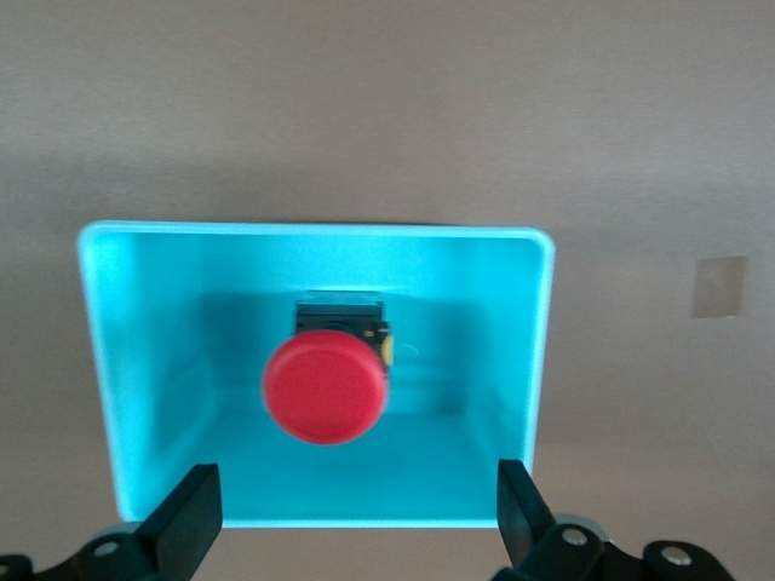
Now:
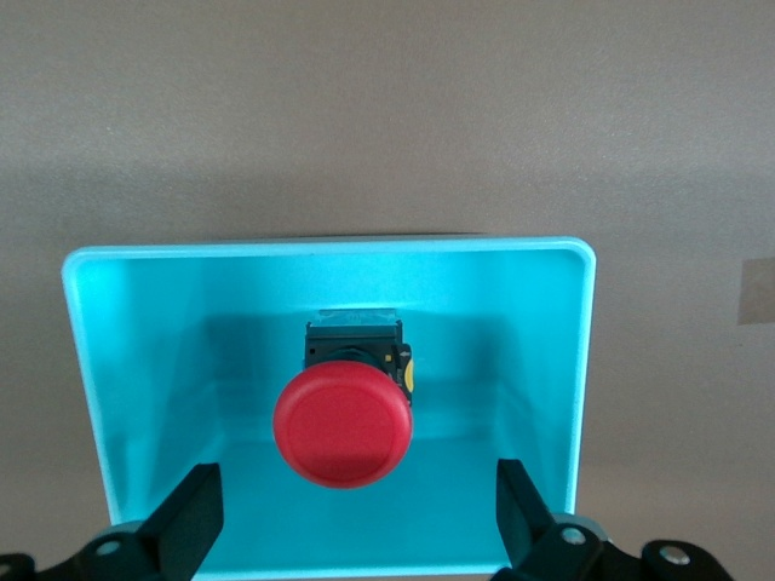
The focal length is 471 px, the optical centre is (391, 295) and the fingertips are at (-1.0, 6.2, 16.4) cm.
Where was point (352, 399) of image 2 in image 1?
[334, 364]
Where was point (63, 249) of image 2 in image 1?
[71, 225]
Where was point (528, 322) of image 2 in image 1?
[495, 307]
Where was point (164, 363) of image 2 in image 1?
[164, 333]
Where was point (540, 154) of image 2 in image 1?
[515, 154]
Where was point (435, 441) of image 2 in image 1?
[411, 416]
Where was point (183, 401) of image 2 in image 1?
[181, 369]
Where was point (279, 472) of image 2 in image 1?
[266, 436]
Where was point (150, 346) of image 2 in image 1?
[153, 316]
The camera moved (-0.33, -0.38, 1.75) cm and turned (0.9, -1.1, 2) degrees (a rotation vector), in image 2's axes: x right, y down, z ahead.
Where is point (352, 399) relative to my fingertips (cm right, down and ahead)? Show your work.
Match in image 1: (334, 364)
Lens distortion: small
Without the rotation = (334, 364) rotated by (-0.9, 1.1, -2) degrees = (346, 373)
Shift in y = 373 - 399 = -26 px
Pixels from centre = 373 - 295 = 78 px
Depth = (focal length · move down - pixels from centre · move ahead) / shift = (471 · (-0.38) - 78 · 1.75) / (-26) = (-178.98 - 136.5) / (-26) = -315.48 / (-26) = 12.1 cm
Right of the camera = (x - centre x) · depth / focal length = (352 - 391) · 12.1 / 471 = -1.0 cm
Down from the camera = (y - centre y) · depth / focal length = (399 - 295) · 12.1 / 471 = 2.7 cm
From the fingertips = (right, down, depth) - fingertips = (-1.0, 2.7, 12.1) - (-1.0, 6.2, 16.4) = (0.0, -3.5, -4.3) cm
Would closing now pinch that exact spot? no
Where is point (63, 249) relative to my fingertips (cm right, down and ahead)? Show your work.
Match in image 1: (71, 225)
Lens distortion: small
Without the rotation = (71, 225) rotated by (-0.9, 1.1, -2) degrees = (83, 244)
Shift in x = 83 - 63 = 20 px
Pixels from centre = 83 - 391 = -308 px
Depth = (focal length · move right - pixels from centre · move ahead) / shift = (471 · (-0.33) - (-308) · 1.75) / 20 = (-155.43 - (-539)) / 20 = 383.57 / 20 = 19.2 cm
Right of the camera = (x - centre x) · depth / focal length = (63 - 391) · 19.2 / 471 = -13.4 cm
Down from the camera = (y - centre y) · depth / focal length = (249 - 295) · 19.2 / 471 = -1.9 cm
From the fingertips = (right, down, depth) - fingertips = (-13.4, -1.9, 19.2) - (-1.0, 6.2, 16.4) = (-12.4, -8.1, 2.8) cm
Would closing now pinch that exact spot? no
